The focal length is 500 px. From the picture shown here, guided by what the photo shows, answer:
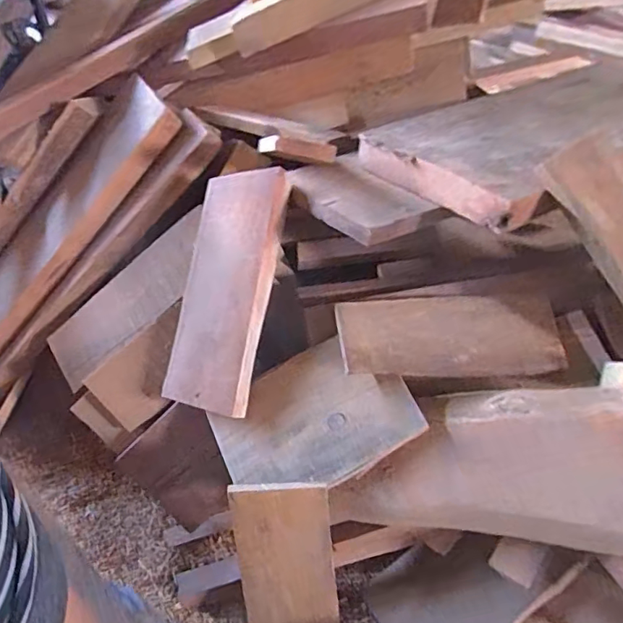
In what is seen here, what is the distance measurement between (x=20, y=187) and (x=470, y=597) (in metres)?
1.249

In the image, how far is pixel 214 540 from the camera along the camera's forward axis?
102.7 centimetres

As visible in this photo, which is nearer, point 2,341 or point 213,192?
point 213,192

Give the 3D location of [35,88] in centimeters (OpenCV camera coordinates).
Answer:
(-59.5, -47.3, 105.5)

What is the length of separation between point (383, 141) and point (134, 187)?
1.644 ft

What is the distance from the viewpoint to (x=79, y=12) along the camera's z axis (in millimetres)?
1261

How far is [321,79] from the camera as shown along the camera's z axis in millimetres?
1184

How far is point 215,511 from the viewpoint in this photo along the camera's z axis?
0.994 metres

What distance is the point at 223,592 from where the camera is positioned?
0.951 metres

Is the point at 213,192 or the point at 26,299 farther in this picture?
the point at 26,299

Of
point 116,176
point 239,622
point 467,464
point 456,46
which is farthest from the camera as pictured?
point 456,46

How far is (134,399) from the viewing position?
0.980 metres

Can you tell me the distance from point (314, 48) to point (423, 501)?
90.0 cm

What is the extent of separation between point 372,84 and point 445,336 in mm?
626

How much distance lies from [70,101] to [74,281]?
37.6 cm

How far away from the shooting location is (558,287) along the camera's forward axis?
3.162 ft

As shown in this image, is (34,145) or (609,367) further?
(34,145)

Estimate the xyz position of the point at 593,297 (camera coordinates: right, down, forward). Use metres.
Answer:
(0.455, -0.015, 0.934)

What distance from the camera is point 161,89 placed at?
3.974 ft

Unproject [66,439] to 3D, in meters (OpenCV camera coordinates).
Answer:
(-0.621, 0.324, 1.163)

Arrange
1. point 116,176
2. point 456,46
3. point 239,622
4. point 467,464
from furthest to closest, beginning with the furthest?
1. point 456,46
2. point 116,176
3. point 239,622
4. point 467,464

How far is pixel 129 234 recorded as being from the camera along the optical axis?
105.8 cm

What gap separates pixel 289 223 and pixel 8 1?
1.228 metres
